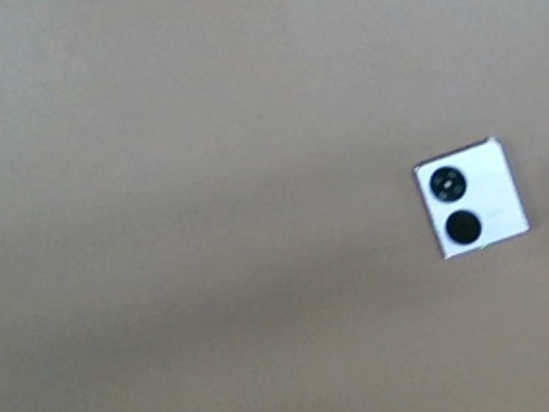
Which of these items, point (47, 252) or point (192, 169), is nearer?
point (192, 169)

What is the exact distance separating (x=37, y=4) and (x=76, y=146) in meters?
0.123

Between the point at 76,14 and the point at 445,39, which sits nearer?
the point at 445,39

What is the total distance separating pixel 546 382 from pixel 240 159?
0.338 metres

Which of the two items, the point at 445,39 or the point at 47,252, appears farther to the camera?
the point at 47,252

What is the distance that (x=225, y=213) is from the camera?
0.675m

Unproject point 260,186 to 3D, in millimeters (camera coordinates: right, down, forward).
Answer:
(-11, -17, 663)

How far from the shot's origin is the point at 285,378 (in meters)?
0.703

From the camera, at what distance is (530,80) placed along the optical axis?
0.596 meters

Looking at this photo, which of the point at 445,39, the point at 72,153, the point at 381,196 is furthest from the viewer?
the point at 72,153

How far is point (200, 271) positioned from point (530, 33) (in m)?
0.355

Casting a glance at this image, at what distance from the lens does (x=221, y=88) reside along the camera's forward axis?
25.51 inches

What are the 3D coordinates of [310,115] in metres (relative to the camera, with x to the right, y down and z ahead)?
(0.031, -0.078, 0.639)

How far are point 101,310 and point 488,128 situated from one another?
0.384 meters

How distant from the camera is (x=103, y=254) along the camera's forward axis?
0.705m

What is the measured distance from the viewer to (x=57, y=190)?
699mm

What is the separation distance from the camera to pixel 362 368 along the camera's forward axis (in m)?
0.687

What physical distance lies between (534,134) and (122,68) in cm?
35.5

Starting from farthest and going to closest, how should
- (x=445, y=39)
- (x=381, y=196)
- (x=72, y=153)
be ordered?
(x=72, y=153) → (x=381, y=196) → (x=445, y=39)

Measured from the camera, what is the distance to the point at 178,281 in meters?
0.698

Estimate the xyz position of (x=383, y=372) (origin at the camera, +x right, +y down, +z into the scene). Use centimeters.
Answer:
(10.0, 15.1, 68.4)

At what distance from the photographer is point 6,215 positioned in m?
0.713

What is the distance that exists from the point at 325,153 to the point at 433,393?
241 mm
